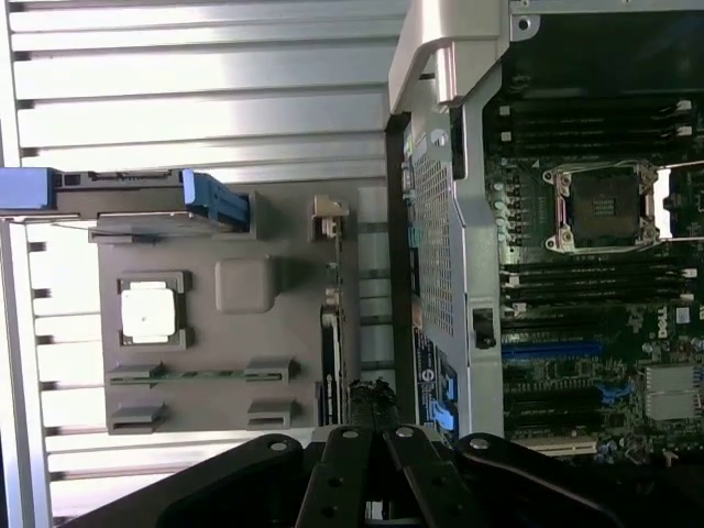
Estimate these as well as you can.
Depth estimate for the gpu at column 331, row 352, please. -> Roughly 29.5 cm
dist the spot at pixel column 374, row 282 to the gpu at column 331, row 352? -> Roughly 9.9 cm
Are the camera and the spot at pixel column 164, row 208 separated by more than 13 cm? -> Yes
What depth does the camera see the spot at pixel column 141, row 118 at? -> Roughly 36.7 cm
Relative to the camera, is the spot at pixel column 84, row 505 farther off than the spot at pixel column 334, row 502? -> Yes
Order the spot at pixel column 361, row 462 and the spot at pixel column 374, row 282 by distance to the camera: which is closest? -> The spot at pixel column 361, row 462
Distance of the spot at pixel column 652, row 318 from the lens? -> Roughly 36.4 cm
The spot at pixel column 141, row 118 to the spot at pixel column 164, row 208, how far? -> Roughly 20.1 cm
